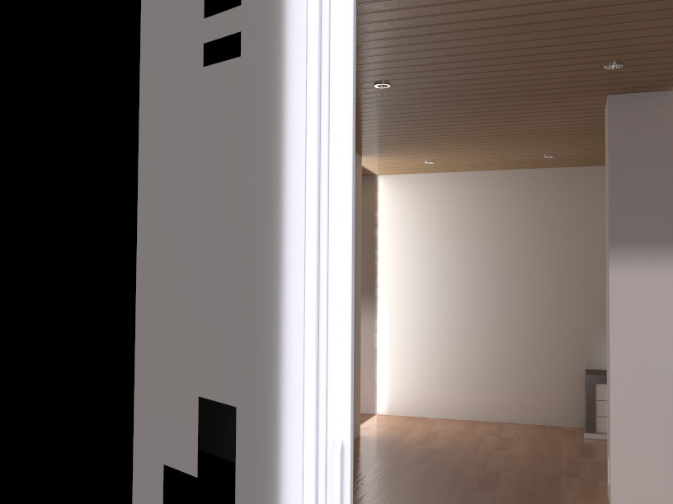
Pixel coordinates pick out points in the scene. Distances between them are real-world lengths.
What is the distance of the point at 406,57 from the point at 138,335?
2690 millimetres

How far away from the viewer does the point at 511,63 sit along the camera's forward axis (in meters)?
4.16

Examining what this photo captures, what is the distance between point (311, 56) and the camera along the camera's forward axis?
1.78 m

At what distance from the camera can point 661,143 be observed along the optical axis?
4734mm

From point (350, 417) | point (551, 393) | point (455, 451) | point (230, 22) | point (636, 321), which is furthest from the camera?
point (551, 393)

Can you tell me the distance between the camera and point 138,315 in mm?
1883

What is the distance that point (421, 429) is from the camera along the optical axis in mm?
7355

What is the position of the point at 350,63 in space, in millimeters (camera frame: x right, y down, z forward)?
(35, -455, 1772)

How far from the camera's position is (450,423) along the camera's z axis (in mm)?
7688

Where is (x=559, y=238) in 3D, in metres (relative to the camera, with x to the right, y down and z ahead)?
(2.33, -0.14, 7.71)

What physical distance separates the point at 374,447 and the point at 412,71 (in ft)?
11.7

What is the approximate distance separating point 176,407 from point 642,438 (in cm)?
377

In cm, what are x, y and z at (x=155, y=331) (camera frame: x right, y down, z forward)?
(-46, 20, 187)

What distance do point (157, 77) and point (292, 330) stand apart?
0.75 meters

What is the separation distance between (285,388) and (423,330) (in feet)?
21.2

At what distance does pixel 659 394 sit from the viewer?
466cm

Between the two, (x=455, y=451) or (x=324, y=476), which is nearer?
(x=324, y=476)

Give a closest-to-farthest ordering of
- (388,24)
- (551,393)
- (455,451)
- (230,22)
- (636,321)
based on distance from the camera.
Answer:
(230,22) < (388,24) < (636,321) < (455,451) < (551,393)

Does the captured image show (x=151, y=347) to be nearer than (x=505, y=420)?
Yes

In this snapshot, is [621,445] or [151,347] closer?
[151,347]

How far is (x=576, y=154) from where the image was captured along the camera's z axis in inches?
275

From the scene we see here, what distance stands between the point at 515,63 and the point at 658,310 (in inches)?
72.7

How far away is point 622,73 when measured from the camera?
14.3ft
